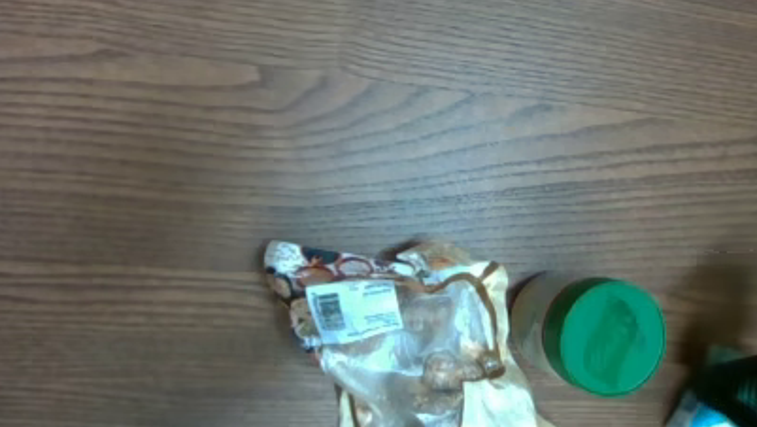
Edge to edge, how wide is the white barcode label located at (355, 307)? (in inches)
Around 1.3 in.
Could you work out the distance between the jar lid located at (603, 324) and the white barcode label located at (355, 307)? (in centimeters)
Around 13.9 cm.
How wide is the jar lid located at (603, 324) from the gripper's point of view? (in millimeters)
Around 70 mm.
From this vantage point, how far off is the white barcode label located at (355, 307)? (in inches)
Around 13.6 in.
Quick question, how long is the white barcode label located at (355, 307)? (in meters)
Around 0.048 m.
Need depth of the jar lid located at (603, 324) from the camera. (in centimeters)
Around 34.1 cm.
